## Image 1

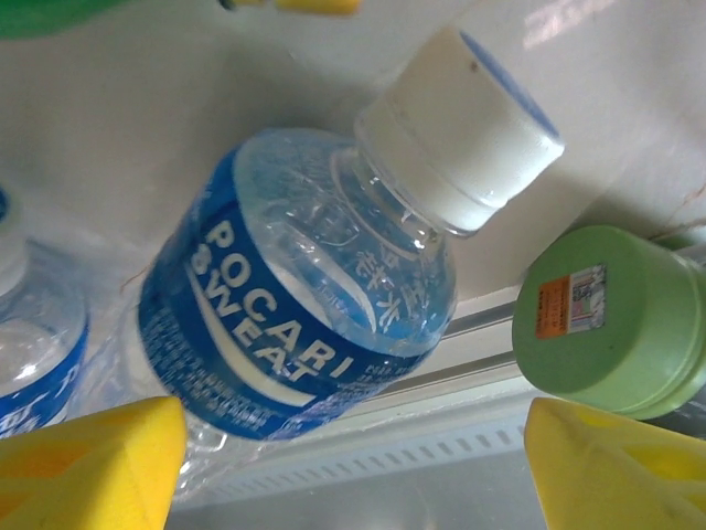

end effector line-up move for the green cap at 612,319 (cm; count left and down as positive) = (-6, -1)
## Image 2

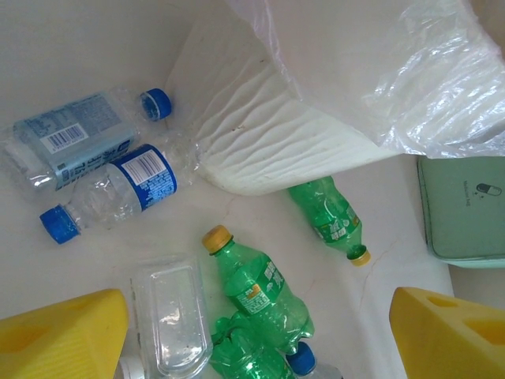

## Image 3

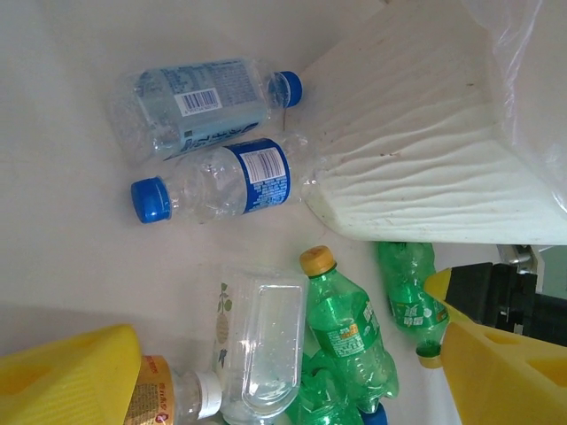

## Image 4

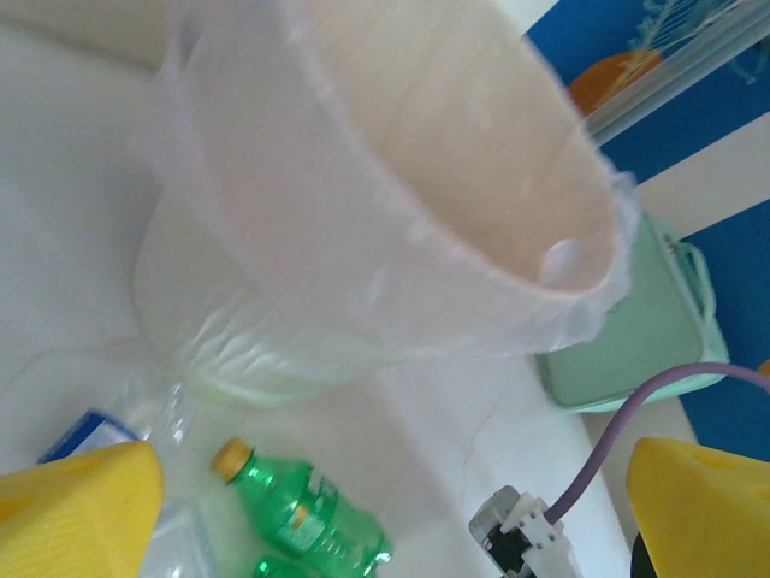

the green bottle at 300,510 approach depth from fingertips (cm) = 17
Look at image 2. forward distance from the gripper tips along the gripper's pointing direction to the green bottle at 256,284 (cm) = 17
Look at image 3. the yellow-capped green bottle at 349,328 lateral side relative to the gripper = right
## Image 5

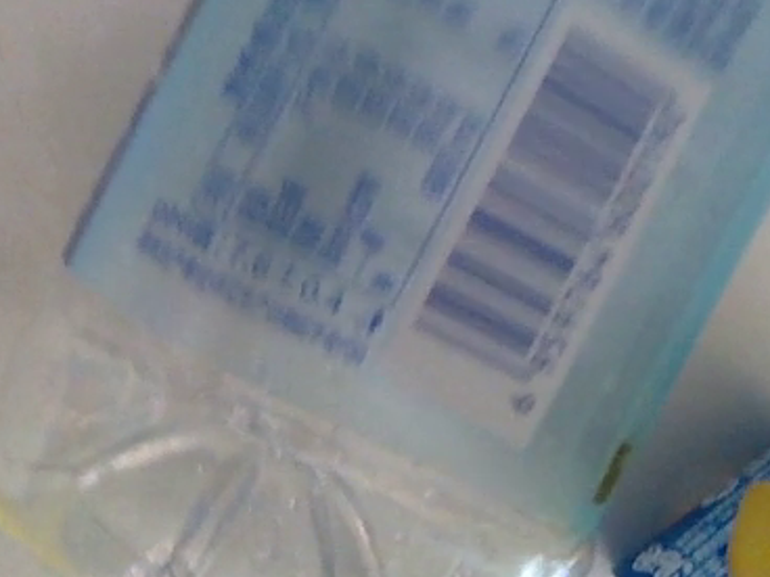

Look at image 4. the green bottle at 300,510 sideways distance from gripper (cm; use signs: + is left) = +6
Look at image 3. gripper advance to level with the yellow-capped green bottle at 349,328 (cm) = 16
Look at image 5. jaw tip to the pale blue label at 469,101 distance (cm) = 6
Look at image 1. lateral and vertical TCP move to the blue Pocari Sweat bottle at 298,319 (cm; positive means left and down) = (+1, -3)
